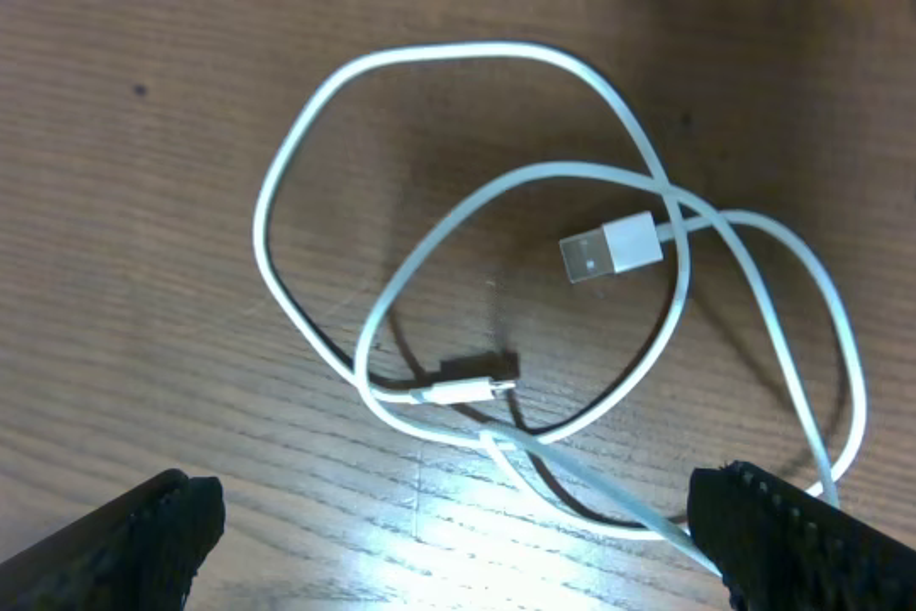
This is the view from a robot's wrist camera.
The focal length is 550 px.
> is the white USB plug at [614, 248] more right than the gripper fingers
Yes
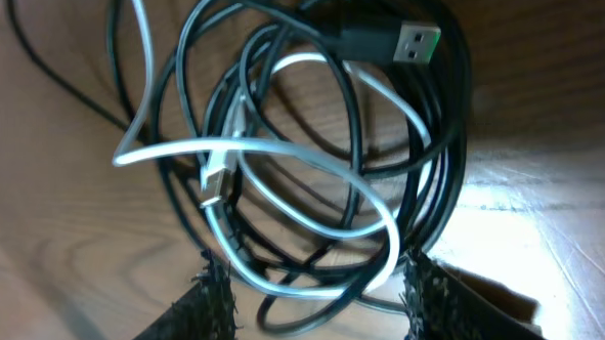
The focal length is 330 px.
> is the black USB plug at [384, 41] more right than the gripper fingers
Yes
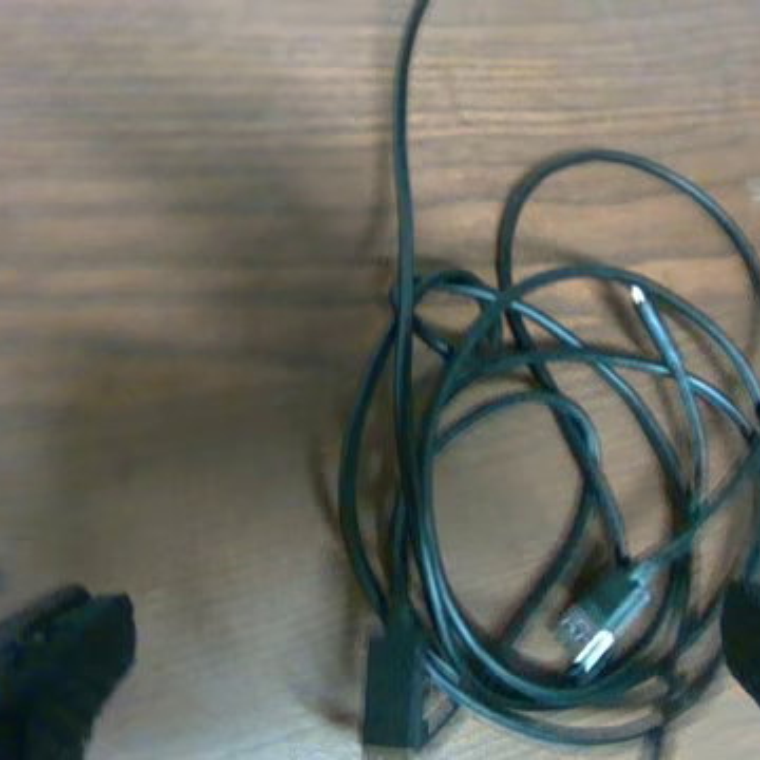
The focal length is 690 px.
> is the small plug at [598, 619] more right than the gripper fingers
Yes
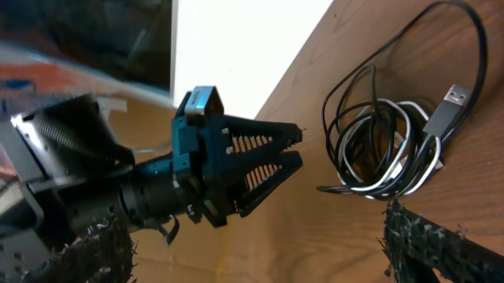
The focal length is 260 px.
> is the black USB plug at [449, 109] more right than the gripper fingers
Yes
